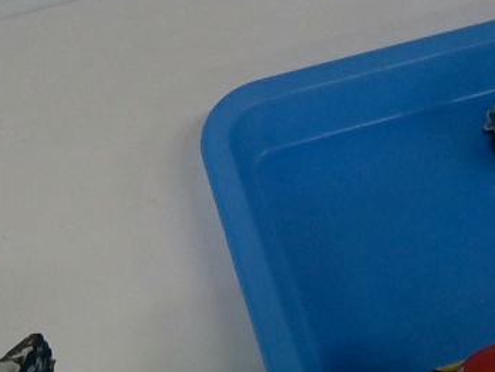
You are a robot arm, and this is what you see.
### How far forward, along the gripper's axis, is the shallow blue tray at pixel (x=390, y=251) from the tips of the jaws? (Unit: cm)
About 15.2 cm

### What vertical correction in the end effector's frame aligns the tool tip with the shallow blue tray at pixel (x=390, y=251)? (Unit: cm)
Down: 7.9 cm

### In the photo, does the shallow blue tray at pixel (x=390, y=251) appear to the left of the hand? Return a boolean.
False

